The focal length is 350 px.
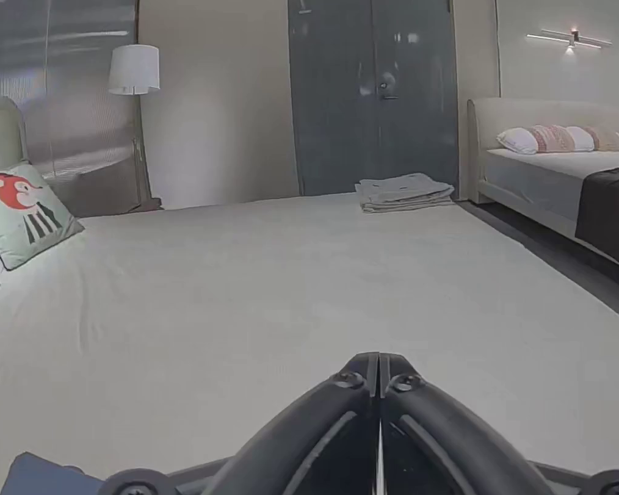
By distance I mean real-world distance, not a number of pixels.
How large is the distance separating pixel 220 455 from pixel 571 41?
3961mm

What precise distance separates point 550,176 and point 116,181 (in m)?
2.967

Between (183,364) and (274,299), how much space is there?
0.207 meters

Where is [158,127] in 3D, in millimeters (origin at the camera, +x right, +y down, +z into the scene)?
(-1362, -989, 2776)

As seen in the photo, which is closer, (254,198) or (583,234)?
(583,234)

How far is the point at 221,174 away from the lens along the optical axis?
291.6 cm

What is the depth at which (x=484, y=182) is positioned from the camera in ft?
8.424

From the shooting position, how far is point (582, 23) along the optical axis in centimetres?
220.3

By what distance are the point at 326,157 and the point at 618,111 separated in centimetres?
307.4

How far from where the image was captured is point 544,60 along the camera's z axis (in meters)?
2.402

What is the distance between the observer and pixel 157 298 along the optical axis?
0.659 meters

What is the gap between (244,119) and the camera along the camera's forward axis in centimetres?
275.7

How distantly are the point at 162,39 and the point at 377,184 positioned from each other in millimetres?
2525

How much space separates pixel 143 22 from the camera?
2.468 metres

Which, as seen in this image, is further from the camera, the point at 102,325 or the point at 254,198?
the point at 254,198

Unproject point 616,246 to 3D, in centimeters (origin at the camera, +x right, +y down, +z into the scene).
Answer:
(135.3, 3.9, 112.6)

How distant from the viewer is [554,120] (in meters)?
2.378

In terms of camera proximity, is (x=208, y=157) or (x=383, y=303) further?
(x=208, y=157)

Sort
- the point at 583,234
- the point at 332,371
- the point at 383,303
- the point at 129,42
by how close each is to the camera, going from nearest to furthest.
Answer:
the point at 332,371 → the point at 383,303 → the point at 583,234 → the point at 129,42

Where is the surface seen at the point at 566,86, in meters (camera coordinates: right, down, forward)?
(2.463, -1.556, 2.467)

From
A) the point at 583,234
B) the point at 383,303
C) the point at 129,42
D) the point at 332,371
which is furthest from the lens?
the point at 129,42

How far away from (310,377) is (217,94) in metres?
2.789

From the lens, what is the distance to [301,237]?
0.921 m
